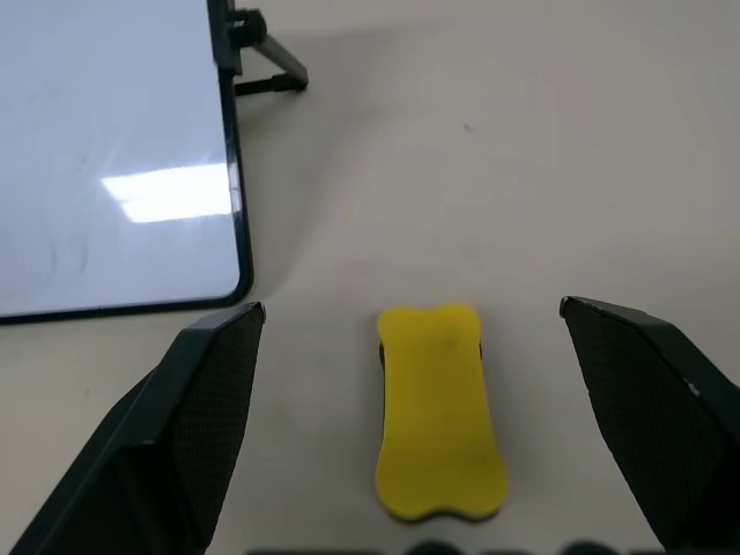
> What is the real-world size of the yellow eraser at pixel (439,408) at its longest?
~6.6 cm.
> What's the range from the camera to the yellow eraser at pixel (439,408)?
~14.4 cm.
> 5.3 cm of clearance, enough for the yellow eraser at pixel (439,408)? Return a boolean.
True
